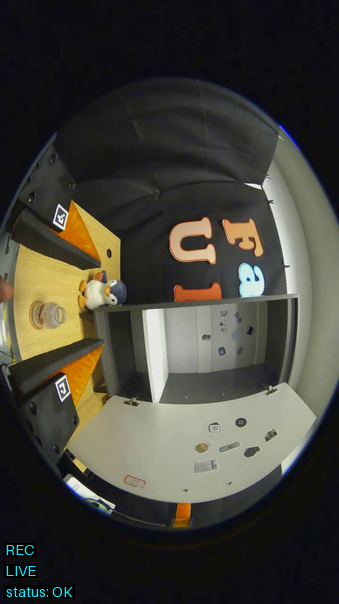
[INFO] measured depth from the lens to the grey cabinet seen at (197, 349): 72.7 centimeters
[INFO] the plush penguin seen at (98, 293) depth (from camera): 55.5 centimeters
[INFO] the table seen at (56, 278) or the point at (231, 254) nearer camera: the table seen at (56, 278)
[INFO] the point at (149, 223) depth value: 97.1 centimeters
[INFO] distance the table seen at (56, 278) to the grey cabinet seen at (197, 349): 77.6 centimeters
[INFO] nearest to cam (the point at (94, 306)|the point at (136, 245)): the point at (94, 306)
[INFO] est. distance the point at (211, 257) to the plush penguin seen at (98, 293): 75.1 centimeters
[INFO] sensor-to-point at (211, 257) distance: 88.4 centimeters
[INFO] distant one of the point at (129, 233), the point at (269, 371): the point at (129, 233)
